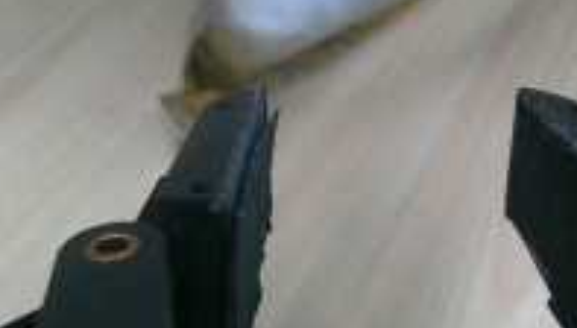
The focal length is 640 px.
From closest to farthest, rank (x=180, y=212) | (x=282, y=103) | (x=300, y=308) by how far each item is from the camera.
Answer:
1. (x=180, y=212)
2. (x=300, y=308)
3. (x=282, y=103)

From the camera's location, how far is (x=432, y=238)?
179mm

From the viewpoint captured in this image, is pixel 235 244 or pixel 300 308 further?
pixel 300 308

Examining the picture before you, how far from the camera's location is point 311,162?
0.19 metres

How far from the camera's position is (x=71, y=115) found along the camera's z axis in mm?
192

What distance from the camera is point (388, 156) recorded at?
19.2 centimetres

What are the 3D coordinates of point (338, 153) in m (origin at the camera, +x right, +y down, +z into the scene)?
(0.015, -0.003, 0.191)

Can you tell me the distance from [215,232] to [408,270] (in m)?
0.11

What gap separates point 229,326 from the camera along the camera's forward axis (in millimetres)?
79

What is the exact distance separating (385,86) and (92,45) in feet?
0.31

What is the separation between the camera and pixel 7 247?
172 millimetres

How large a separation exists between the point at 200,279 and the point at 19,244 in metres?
0.11

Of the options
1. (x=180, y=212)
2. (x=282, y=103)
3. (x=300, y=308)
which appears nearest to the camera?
(x=180, y=212)

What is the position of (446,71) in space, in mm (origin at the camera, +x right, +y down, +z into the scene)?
(53, -31, 209)

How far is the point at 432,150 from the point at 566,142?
111 millimetres

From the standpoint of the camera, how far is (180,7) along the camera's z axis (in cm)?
21.5

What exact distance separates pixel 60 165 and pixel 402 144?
9.9cm

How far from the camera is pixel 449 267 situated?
0.17 metres

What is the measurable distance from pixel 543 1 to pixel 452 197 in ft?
0.32

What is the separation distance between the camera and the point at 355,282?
0.17 meters

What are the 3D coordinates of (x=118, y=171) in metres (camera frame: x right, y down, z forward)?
(-0.047, 0.002, 0.184)

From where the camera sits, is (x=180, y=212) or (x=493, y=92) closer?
(x=180, y=212)

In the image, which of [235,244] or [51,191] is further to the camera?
[51,191]
